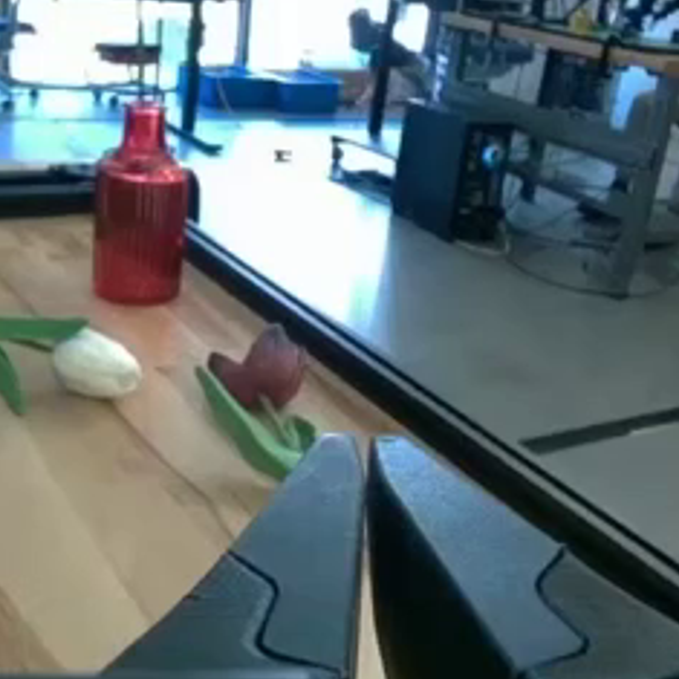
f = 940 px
Question: If a spotlight crossed the photo starting at the left edge, would it light the red vase after or before lighting the centre?
Answer: before

Question: Knock the long leaf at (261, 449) into the red vase: which way does the red vase go on camera, right or left?
Answer: left

